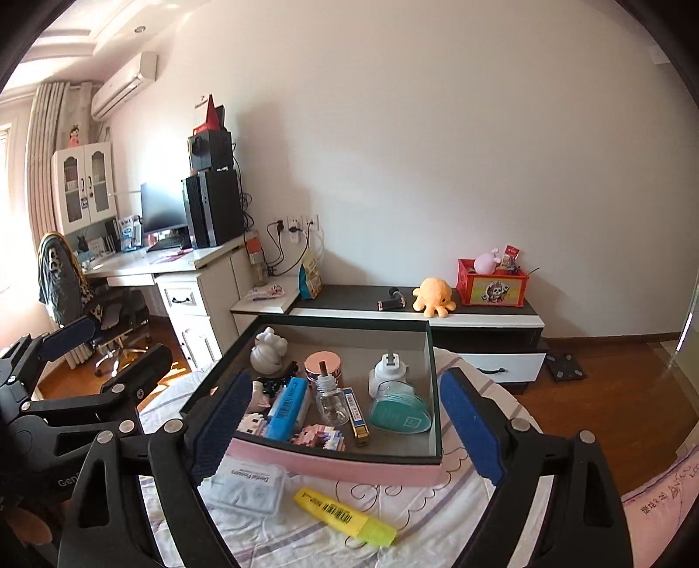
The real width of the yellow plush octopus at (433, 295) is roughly one hundred sixty-two millimetres.
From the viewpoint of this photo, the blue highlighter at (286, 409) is two hundred sixty-nine millimetres away.
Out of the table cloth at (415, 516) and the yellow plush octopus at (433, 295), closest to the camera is the table cloth.
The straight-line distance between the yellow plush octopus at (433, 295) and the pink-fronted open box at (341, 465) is nine hundred fifty-nine millimetres.
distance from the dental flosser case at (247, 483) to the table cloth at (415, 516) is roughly one hundred fifty-six millimetres
